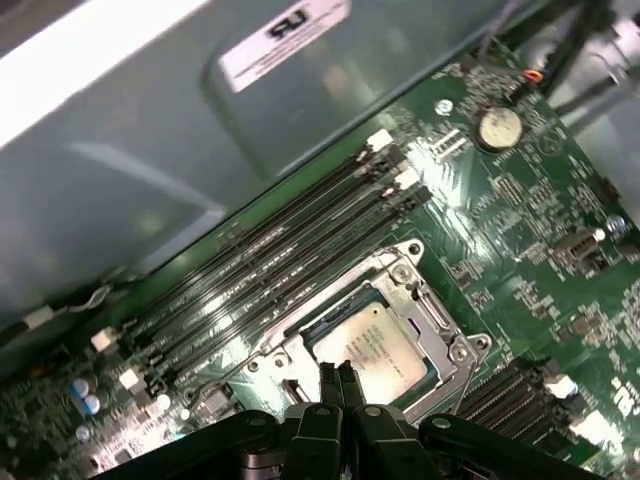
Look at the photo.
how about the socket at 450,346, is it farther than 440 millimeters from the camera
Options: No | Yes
No
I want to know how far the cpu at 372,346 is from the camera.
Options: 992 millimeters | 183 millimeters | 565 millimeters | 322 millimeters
183 millimeters
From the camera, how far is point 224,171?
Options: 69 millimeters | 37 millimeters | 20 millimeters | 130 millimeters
130 millimeters
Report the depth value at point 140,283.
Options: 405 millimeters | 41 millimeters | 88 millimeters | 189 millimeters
189 millimeters
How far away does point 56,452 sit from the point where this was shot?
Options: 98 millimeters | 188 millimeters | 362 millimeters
188 millimeters
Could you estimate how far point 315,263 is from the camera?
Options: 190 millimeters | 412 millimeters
190 millimeters
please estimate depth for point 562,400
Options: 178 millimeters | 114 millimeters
178 millimeters
